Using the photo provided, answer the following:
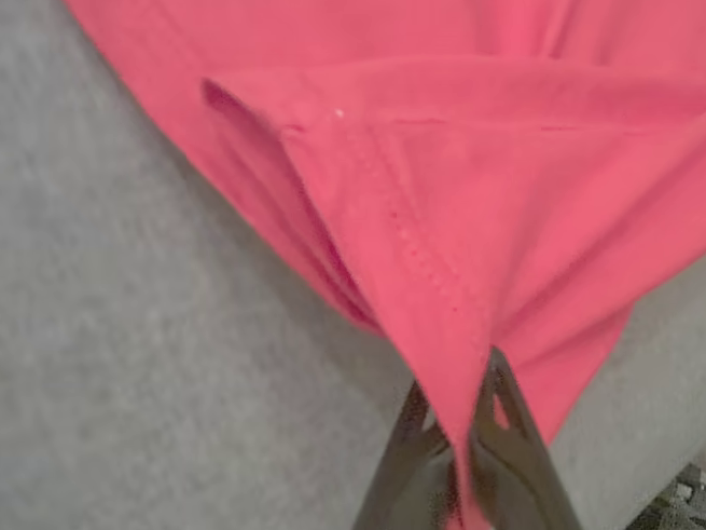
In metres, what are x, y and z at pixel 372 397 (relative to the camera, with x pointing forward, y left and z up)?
(0.135, -0.005, -0.034)

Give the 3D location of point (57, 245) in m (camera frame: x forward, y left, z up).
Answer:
(0.115, 0.056, 0.003)

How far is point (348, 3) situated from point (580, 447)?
15.4 centimetres

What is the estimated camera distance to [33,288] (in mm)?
113

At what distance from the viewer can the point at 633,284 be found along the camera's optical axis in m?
0.16

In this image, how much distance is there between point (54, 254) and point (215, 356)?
3.6 centimetres

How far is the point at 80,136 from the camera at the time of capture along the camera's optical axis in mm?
121

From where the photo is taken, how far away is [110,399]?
0.372ft

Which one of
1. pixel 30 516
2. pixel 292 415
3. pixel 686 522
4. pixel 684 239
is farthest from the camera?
pixel 686 522

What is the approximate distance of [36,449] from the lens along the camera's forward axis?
10.7 centimetres

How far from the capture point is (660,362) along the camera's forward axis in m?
0.19

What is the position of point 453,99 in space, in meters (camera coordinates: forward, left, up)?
(0.149, -0.028, 0.046)

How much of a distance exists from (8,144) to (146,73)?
30mm

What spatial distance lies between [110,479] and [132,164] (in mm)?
65

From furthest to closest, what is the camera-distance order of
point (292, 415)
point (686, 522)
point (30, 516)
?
point (686, 522)
point (292, 415)
point (30, 516)

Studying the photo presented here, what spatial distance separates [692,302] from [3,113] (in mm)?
231

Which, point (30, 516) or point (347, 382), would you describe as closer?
point (30, 516)

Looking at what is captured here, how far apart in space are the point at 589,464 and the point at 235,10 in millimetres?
172

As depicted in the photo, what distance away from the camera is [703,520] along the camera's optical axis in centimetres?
43.3

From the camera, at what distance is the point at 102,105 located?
0.12 m

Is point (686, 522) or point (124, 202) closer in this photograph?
point (124, 202)

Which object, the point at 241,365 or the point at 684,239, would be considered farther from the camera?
the point at 684,239

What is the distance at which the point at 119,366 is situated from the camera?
4.53 inches
